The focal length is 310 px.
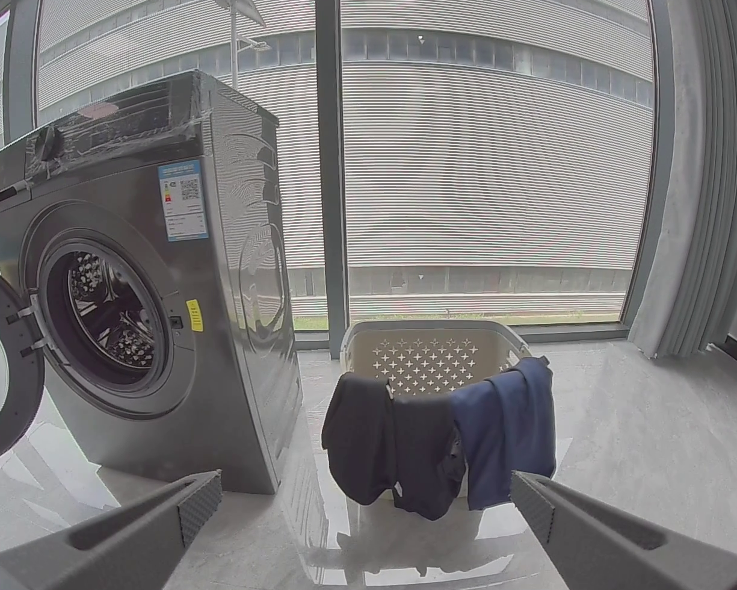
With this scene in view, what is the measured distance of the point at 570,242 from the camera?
1.26 metres

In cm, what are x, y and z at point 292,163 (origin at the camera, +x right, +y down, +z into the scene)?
(-27.0, -47.8, 107.1)

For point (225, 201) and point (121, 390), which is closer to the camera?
point (225, 201)

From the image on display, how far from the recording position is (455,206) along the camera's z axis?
1.19m

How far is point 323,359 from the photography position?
1.23 metres

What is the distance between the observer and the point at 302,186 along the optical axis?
43.49 inches

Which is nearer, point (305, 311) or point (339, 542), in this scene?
point (339, 542)

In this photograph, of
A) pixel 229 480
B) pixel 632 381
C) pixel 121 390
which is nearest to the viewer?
pixel 121 390

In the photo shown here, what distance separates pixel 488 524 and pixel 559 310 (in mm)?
1141

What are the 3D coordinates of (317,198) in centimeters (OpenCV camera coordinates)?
(-18.5, -35.6, 111.8)

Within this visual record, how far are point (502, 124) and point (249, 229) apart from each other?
1049mm

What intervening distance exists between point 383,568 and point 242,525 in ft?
1.06

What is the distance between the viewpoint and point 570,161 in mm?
1126

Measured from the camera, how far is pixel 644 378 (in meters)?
1.01

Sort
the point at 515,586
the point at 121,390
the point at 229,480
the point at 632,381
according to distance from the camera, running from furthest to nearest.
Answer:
1. the point at 632,381
2. the point at 229,480
3. the point at 121,390
4. the point at 515,586

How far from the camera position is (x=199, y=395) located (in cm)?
51.1

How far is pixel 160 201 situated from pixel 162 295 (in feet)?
0.51

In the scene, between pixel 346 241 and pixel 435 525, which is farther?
pixel 346 241

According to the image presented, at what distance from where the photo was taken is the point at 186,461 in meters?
0.58

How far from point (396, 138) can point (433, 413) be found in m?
0.98

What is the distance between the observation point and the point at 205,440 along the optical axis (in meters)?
0.55

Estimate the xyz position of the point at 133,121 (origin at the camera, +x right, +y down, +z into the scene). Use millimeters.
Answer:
(-325, -251, 342)

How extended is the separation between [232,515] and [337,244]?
864 mm
